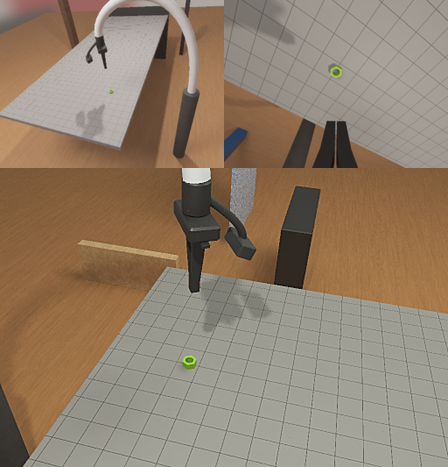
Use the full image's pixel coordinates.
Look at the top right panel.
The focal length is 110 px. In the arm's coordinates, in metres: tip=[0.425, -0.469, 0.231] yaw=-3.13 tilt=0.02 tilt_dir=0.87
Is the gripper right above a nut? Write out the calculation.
Nut: at (334, 74)
Going straight down, the gripper lands at: (338, 68)
Gap right in the picture ~ -0.008 m
Gap up in the picture ~ -0.016 m
Picture right, in the arm's axes = (cos(yaw), sin(yaw)) = (cos(-3.13), sin(-3.13)) = (-1.000, -0.012)
Picture up, in the arm's axes = (-sin(yaw), cos(yaw)) = (0.012, -1.000)
Move = gap right * picture right + gap up * picture up = -0.008 * (-1.000, -0.012) + (-0.016) * (0.012, -1.000) = (0.008, 0.016) m
Goal = tip + move = (0.425, -0.469) + (0.008, 0.016) = (0.433, -0.453) m
Distance to move = sqrt(0.008**2 + 0.016**2) = 0.018 m
Lined up (within 0.02 m)? 0.018 < 0.02, so yes
